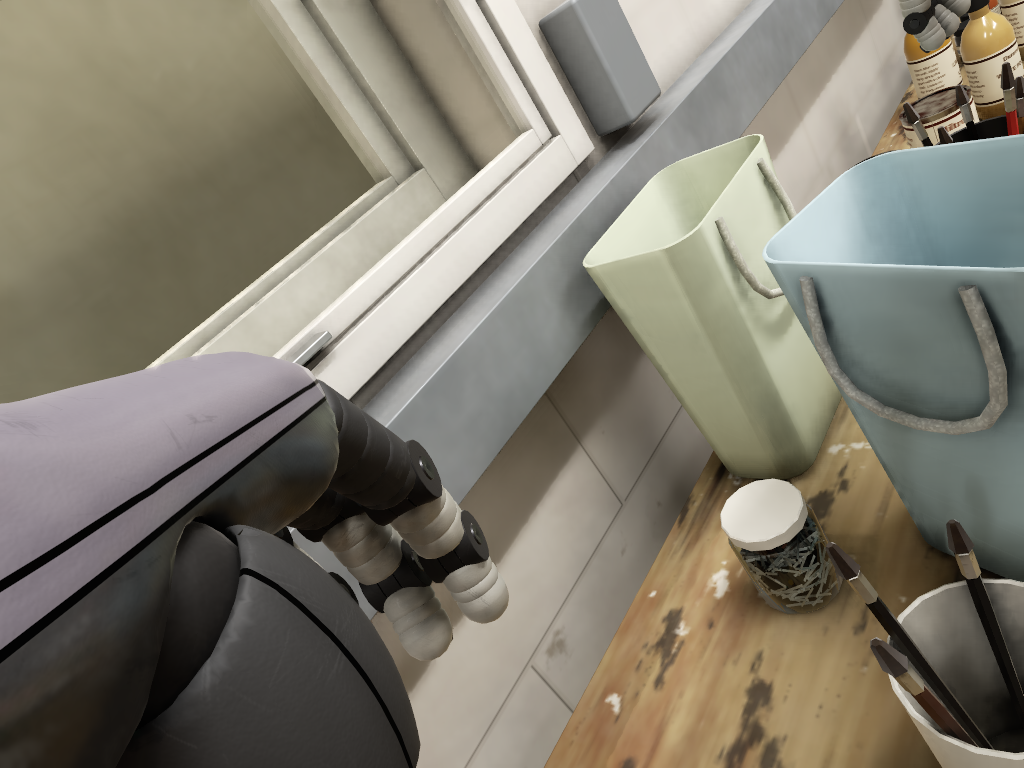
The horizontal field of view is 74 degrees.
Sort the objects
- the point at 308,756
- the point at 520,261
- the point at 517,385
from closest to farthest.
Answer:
the point at 308,756, the point at 517,385, the point at 520,261

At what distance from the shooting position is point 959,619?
395 millimetres

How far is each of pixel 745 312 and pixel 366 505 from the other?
1.716 feet

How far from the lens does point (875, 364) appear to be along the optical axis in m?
0.442

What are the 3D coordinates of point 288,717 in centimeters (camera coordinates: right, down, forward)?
(-2.3, 3.4, 7.0)

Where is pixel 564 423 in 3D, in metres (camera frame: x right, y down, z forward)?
(0.060, 0.045, 0.777)

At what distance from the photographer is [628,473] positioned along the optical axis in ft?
2.774

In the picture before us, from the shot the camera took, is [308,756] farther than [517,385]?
No

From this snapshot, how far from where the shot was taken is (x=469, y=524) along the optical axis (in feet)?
0.581

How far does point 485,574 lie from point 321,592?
0.102 metres

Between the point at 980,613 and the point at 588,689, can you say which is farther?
the point at 588,689

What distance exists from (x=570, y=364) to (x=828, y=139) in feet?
2.777

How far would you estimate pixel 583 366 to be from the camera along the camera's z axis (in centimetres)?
80.4

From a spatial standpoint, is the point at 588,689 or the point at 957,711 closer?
the point at 957,711

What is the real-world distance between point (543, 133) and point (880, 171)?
393 mm

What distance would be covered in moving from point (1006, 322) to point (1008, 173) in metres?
0.140

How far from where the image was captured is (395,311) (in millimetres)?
622

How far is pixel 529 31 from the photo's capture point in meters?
0.758

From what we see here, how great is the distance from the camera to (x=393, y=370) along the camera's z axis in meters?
0.634

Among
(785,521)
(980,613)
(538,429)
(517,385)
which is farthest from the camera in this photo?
(538,429)

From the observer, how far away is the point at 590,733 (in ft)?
1.983

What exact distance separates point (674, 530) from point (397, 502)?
63.4 cm

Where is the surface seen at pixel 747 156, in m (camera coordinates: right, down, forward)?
(0.236, -0.228, 0.683)
